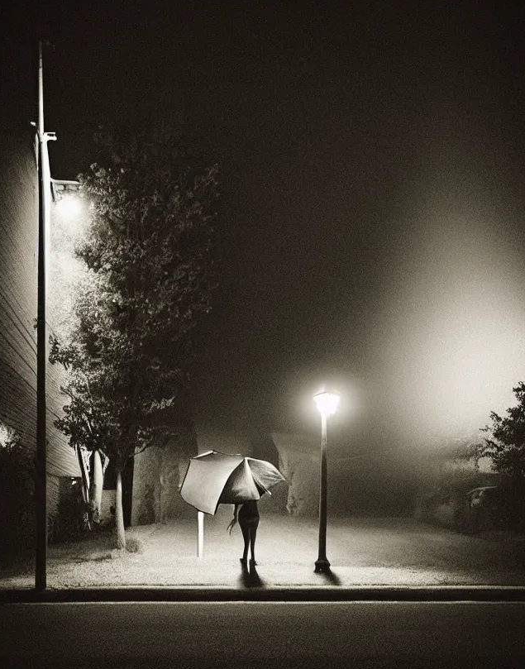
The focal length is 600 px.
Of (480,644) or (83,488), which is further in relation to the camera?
(83,488)

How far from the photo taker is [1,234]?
14.9m

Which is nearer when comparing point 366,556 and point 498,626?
point 498,626

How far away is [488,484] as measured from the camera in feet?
67.6

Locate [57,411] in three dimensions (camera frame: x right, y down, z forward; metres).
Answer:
(-6.64, 2.49, 19.47)

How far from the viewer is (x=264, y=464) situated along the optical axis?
1247 cm

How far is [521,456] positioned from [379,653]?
1038 cm

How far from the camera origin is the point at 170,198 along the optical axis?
14.2 m

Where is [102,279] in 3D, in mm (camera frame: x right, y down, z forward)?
(-3712, -1268, 14017)

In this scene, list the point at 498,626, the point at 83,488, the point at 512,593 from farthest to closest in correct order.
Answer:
the point at 83,488
the point at 512,593
the point at 498,626

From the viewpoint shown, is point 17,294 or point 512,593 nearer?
point 512,593

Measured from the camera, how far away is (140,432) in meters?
14.7

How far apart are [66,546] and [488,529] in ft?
39.1

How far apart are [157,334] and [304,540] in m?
7.30

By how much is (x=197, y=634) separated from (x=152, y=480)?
1433 cm

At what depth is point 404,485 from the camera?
25.2 meters

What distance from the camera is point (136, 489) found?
21070 millimetres

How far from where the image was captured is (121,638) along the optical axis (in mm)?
7366

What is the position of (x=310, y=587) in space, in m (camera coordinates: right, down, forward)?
(0.82, 4.32, 10.24)

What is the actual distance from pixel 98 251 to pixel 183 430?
12.1 meters

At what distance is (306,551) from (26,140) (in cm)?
1359

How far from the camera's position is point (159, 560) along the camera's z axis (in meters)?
12.8

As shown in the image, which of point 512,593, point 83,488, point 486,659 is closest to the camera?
point 486,659
